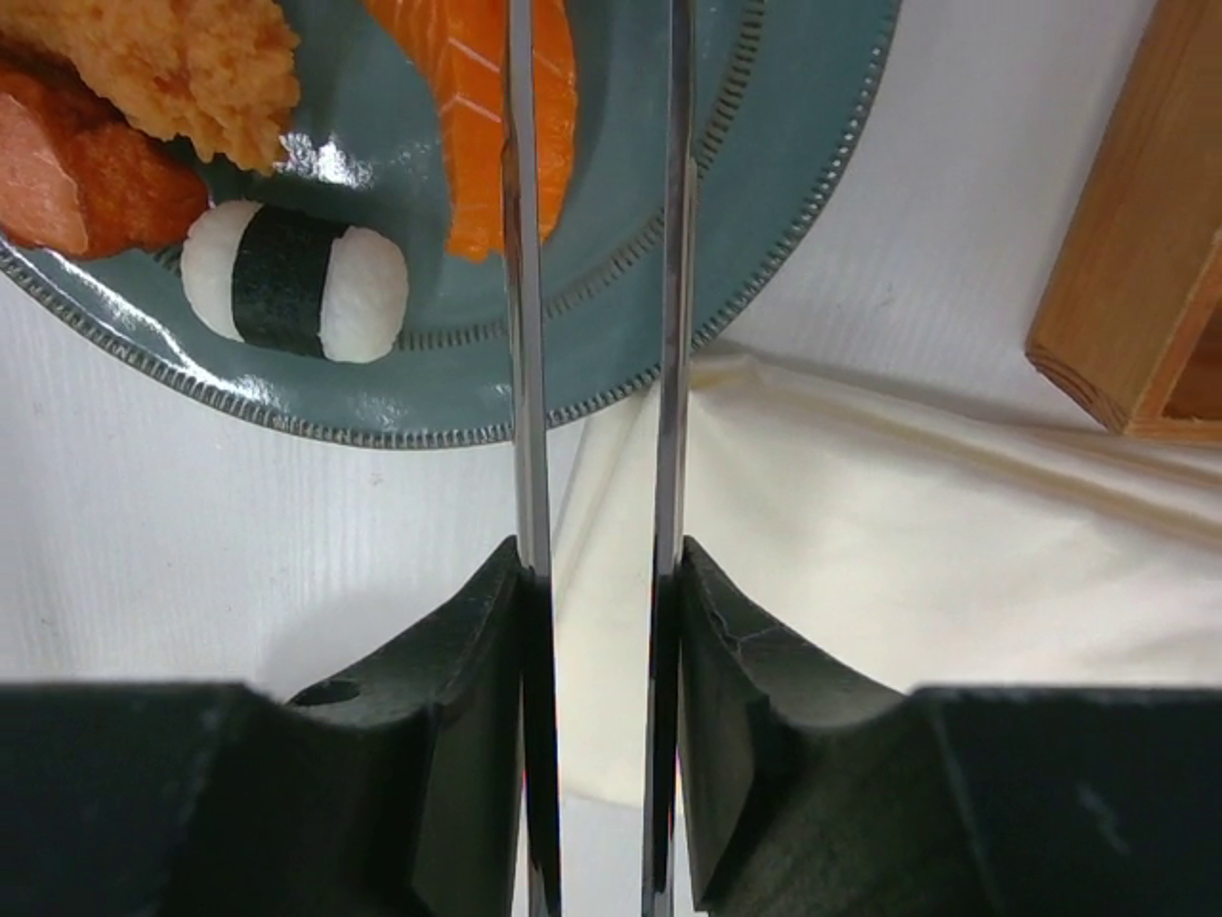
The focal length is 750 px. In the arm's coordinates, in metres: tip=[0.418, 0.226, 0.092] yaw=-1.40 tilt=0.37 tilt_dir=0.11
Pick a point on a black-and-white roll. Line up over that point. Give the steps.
Black-and-white roll: at (277, 277)
Going straight down, the gripper lands at: (597, 415)
Error right in the image ≈ -0.070 m
Error up in the image ≈ 0.043 m
Image right, in the arm's axes = (cos(yaw), sin(yaw)) = (cos(-1.40), sin(-1.40)) = (0.170, -0.985)
Image up, in the arm's axes = (-sin(yaw), cos(yaw)) = (0.985, 0.170)
Move = error right × image right + error up × image up = -0.070 × (0.170, -0.985) + 0.043 × (0.985, 0.170) = (0.030, 0.076) m
Target = tip + move = (0.418, 0.226) + (0.030, 0.076) = (0.448, 0.302) m
Length of the move = √(0.030² + 0.076²) = 0.082 m
Lined up already (within 0.02 m)? 0.082 ≥ 0.02, so no
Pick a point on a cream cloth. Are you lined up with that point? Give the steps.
Cream cloth: at (927, 543)
Going straight down, the gripper lands at: (597, 415)
Error right in the image ≈ 0.099 m
Error up in the image ≈ -0.043 m
Image right, in the arm's axes = (cos(yaw), sin(yaw)) = (cos(-1.40), sin(-1.40)) = (0.170, -0.985)
Image up, in the arm's axes = (-sin(yaw), cos(yaw)) = (0.985, 0.170)
Move = error right × image right + error up × image up = 0.099 × (0.170, -0.985) + (-0.043) × (0.985, 0.170) = (-0.026, -0.105) m
Target = tip + move = (0.418, 0.226) + (-0.026, -0.105) = (0.392, 0.121) m
Length of the move = √((-0.026)² + (-0.105)²) = 0.108 m
Lined up (within 0.02 m)? 0.108 ≥ 0.02, so no
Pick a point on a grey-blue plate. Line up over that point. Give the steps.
Grey-blue plate: at (791, 67)
Going straight down, the gripper lands at: (597, 415)
Error right in the image ≈ 0.042 m
Error up in the image ≈ 0.083 m
Image right, in the arm's axes = (cos(yaw), sin(yaw)) = (cos(-1.40), sin(-1.40)) = (0.170, -0.985)
Image up, in the arm's axes = (-sin(yaw), cos(yaw)) = (0.985, 0.170)
Move = error right × image right + error up × image up = 0.042 × (0.170, -0.985) + 0.083 × (0.985, 0.170) = (0.089, -0.027) m
Target = tip + move = (0.418, 0.226) + (0.089, -0.027) = (0.507, 0.199) m
Length of the move = √(0.089² + (-0.027)²) = 0.093 m
Lined up already (within 0.02 m)? 0.093 ≥ 0.02, so no
